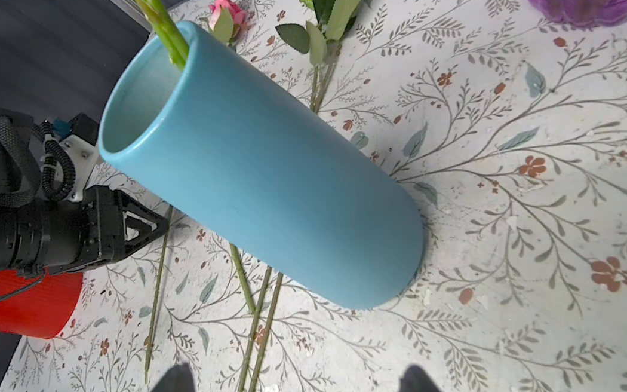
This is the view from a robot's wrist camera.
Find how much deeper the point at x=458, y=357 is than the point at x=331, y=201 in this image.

5.1 cm

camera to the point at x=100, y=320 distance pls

51.4 cm

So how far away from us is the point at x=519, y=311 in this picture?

25.7 cm

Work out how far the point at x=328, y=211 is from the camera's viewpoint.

21.7 cm

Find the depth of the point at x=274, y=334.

35.5 cm

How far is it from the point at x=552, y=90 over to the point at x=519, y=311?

14.9 cm

